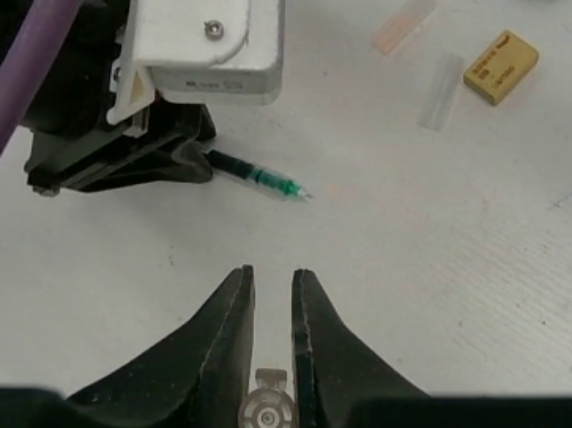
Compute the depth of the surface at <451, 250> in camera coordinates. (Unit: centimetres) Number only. 30.7
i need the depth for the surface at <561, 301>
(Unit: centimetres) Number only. 28.7
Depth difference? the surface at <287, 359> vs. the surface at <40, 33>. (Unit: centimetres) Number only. 18.4
